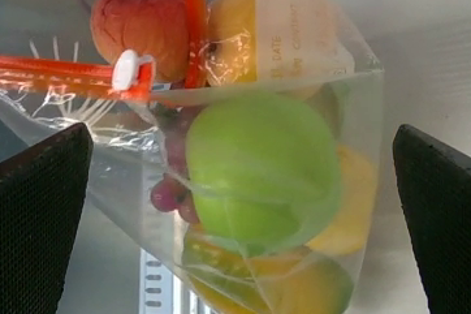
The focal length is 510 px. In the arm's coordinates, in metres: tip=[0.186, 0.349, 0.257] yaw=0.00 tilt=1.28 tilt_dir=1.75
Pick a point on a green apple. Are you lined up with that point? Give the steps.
Green apple: at (263, 164)
Spot straight below the gripper: (426, 208)
Gap right in the picture ≈ -0.030 m
Gap up in the picture ≈ 0.007 m
Picture right, in the arm's axes = (cos(yaw), sin(yaw)) = (cos(0.00), sin(0.00)) = (1.000, 0.000)
Picture up, in the arm's axes = (-sin(yaw), cos(yaw)) = (0.000, 1.000)
Move = gap right × picture right + gap up × picture up = -0.030 × (1.000, 0.000) + 0.007 × (0.000, 1.000) = (-0.030, 0.007) m
Target = tip + move = (0.186, 0.349) + (-0.030, 0.007) = (0.156, 0.356) m
Distance to move = √((-0.030)² + 0.007²) = 0.031 m
Lined up (within 0.02 m)? 0.031 ≥ 0.02, so no
